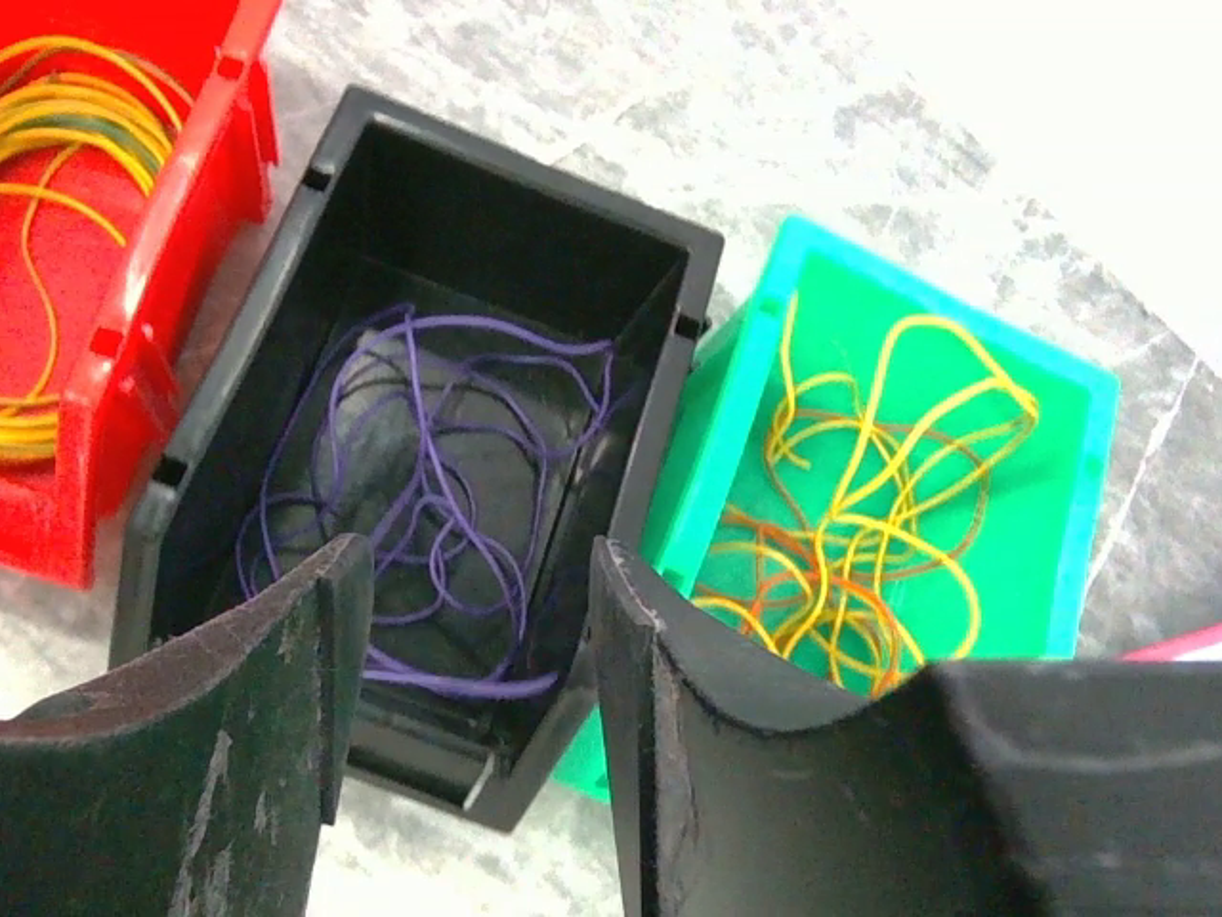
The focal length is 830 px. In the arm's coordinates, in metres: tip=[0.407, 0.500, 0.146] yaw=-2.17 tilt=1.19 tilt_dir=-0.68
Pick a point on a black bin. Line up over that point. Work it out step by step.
Black bin: pixel (438, 224)
Where the gripper would land: (418, 632)
Error right in the picture ≈ -0.002 m
Error up in the picture ≈ 0.128 m
Picture right, in the arm's axes = (cos(yaw), sin(yaw)) = (cos(-2.17), sin(-2.17)) = (-0.564, -0.826)
Picture up, in the arm's axes = (-sin(yaw), cos(yaw)) = (0.826, -0.564)
Move = error right × picture right + error up × picture up = -0.002 × (-0.564, -0.826) + 0.128 × (0.826, -0.564) = (0.107, -0.071) m
Target = tip + move = (0.407, 0.500) + (0.107, -0.071) = (0.514, 0.429) m
Length of the move = √(0.107² + (-0.071)²) = 0.128 m
Lined up already (within 0.02 m)? 0.128 ≥ 0.02, so no
